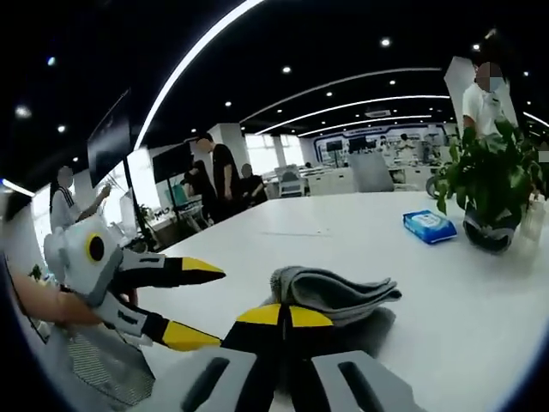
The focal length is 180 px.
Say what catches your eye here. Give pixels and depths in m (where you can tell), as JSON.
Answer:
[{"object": "towel", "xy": [334, 293], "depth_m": 0.135}, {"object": "potted plant", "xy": [489, 184]}, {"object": "blue packet", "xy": [429, 226], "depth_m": 0.359}]

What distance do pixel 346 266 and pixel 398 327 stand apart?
0.198m

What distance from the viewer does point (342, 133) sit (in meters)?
5.206

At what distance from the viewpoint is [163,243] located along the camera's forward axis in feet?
6.076

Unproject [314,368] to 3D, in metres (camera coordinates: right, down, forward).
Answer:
(0.012, 0.054, 0.048)

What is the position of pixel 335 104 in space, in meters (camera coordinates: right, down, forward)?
(1.468, -3.103, 4.015)

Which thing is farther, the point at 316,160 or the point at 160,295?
the point at 316,160

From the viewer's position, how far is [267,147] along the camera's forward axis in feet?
16.664

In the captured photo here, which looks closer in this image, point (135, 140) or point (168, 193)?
point (168, 193)

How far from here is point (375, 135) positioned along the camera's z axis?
15.754 feet

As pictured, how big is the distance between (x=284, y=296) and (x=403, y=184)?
2496 mm

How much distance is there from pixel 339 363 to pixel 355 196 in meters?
1.031

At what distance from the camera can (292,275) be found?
0.124 meters

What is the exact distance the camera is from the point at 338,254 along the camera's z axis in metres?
0.428

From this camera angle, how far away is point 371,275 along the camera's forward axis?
31.8 cm

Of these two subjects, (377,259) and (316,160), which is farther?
(316,160)

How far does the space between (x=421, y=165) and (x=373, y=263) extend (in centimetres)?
241.5

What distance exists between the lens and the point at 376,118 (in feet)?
15.207
